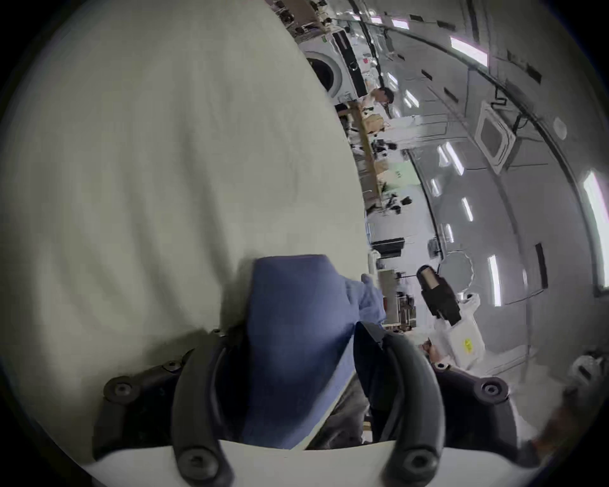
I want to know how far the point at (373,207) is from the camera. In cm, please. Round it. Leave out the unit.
421
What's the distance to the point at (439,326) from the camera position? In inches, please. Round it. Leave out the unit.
10
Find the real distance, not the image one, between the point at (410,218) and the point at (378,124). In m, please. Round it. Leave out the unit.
3.95
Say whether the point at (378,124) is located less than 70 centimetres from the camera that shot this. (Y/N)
N
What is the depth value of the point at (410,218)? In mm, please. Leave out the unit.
4754
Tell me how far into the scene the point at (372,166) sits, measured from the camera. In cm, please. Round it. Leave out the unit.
176
